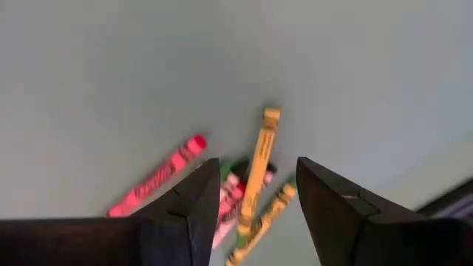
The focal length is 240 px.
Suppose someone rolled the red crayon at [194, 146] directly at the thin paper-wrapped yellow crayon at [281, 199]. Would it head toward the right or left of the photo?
right
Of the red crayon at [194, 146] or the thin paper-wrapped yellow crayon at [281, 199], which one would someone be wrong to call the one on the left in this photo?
the thin paper-wrapped yellow crayon
